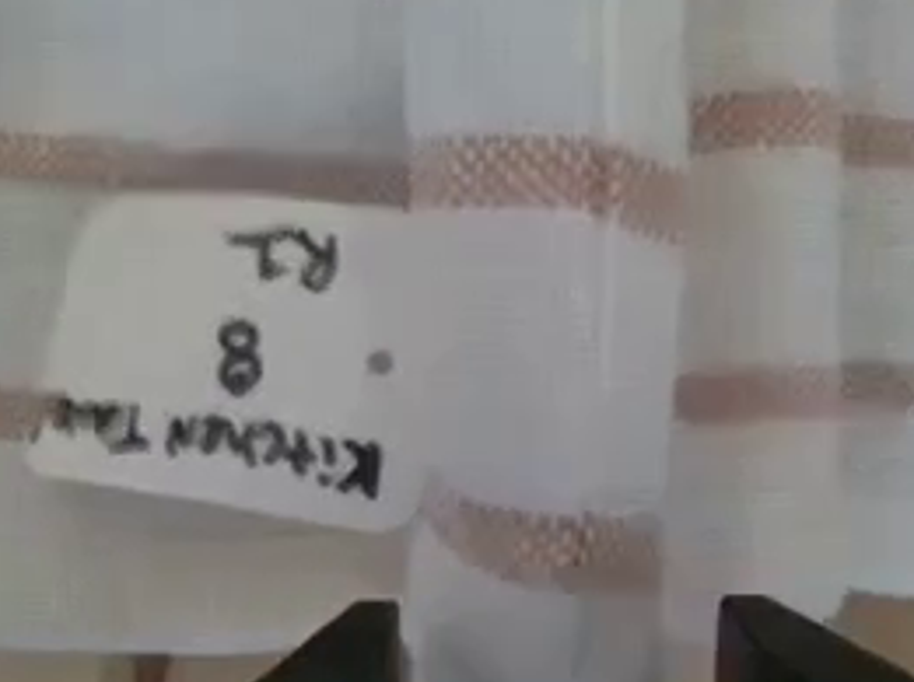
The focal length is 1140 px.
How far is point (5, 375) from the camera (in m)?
0.135
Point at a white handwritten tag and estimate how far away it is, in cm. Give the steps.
Pixel: (215, 396)
Endpoints: (218, 506), (257, 197)
Apparent size = √((257 - 218)² + (506 - 197)²) = 311 px
Real size ≈ 3.6 cm
Distance from the camera = focal length · real size / apparent size = 1140 · 3.6 / 311 = 13.2 cm
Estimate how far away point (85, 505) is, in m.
0.140
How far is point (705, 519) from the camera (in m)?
0.141
